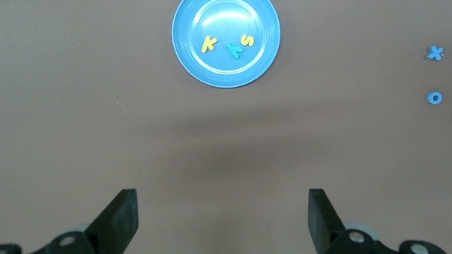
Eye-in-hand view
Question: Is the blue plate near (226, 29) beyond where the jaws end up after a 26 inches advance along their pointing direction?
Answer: No.

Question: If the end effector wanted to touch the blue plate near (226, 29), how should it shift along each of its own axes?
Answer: Left 0.8 inches / up 5.3 inches / forward 15.6 inches.

